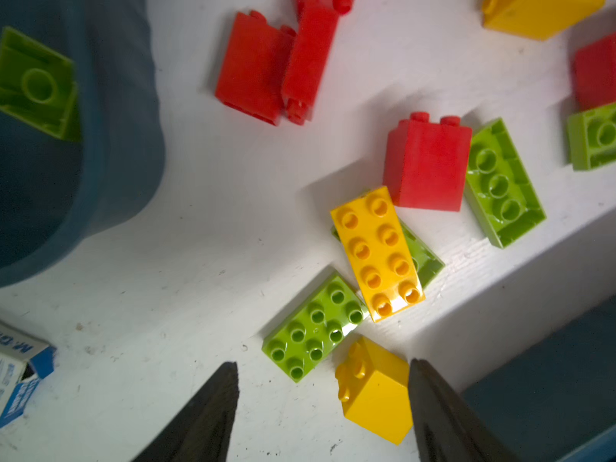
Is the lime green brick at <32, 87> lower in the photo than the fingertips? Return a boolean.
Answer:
False.
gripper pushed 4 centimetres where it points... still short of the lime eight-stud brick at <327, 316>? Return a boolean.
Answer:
true
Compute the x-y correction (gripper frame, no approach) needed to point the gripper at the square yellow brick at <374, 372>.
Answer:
To line the gripper up with the square yellow brick at <374, 372> in its own frame, it should move 2.7 centimetres to the right and 4.3 centimetres down.
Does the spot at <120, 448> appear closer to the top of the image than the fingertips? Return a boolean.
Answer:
False.
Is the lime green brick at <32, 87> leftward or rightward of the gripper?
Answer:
The lime green brick at <32, 87> lies to the gripper's left.
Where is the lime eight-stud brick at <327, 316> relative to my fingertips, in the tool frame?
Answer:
The fingertips will meet the lime eight-stud brick at <327, 316> after a gripper-frame move of 0.2 centimetres to the right, 2.9 centimetres down and 5.8 centimetres forward.
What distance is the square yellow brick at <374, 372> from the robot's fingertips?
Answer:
Distance from the fingertips to the square yellow brick at <374, 372>: 6.0 centimetres.
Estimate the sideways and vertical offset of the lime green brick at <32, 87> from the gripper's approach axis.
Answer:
The in-plane displacement from the gripper axis to the lime green brick at <32, 87> amounts to 12.8 centimetres to the left and 8.8 centimetres up.
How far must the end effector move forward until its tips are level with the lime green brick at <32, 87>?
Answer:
The approach depth from the fingertips to the lime green brick at <32, 87> is about 6.8 centimetres.
